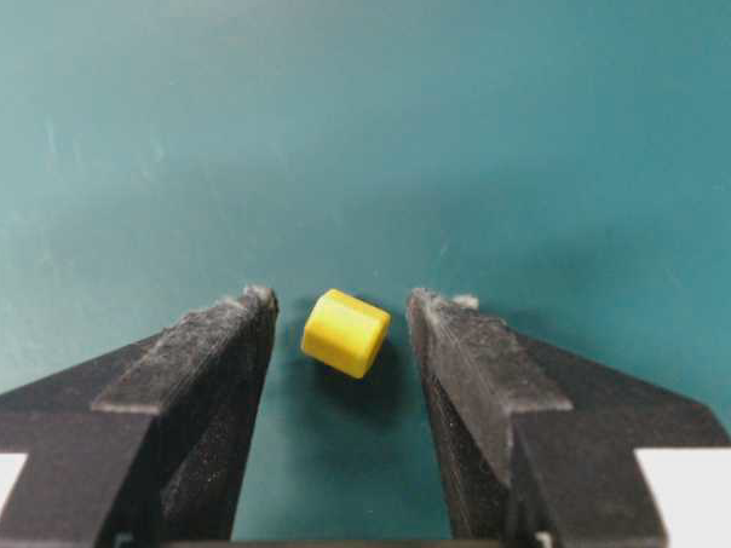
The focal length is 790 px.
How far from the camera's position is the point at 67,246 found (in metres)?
0.186

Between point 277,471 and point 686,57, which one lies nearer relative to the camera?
point 277,471

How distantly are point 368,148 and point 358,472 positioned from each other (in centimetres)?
7.6

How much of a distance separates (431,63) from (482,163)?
0.029m

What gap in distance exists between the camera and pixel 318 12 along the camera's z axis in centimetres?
20.0

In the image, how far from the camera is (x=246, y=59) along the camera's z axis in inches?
7.78

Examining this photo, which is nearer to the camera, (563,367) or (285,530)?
(563,367)

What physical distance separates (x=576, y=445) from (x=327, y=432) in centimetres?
9.5

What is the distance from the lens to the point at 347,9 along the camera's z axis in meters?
0.201

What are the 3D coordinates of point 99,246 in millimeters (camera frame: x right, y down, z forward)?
(-63, -7, 186)

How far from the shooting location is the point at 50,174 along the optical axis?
0.191 metres

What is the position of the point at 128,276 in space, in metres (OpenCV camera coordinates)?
(-0.055, 0.001, 0.184)

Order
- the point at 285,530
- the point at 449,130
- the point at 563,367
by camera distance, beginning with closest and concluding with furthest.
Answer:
1. the point at 563,367
2. the point at 285,530
3. the point at 449,130

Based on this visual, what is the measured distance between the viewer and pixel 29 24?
0.662 ft

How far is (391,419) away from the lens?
17.4 cm

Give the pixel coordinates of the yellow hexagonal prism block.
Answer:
[345,332]

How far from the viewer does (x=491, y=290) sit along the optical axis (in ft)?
0.593

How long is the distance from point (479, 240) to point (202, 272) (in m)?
0.065
